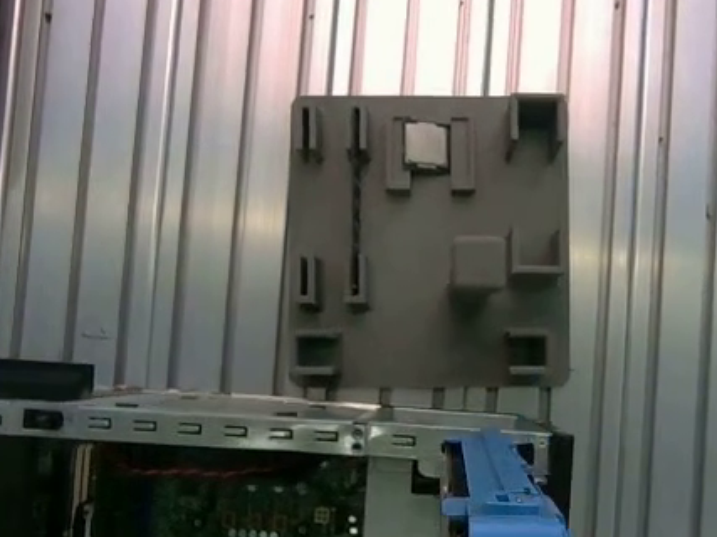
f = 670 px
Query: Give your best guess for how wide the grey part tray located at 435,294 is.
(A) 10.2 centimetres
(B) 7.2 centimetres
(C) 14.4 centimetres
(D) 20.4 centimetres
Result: D
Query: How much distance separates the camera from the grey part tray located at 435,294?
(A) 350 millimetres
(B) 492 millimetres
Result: B
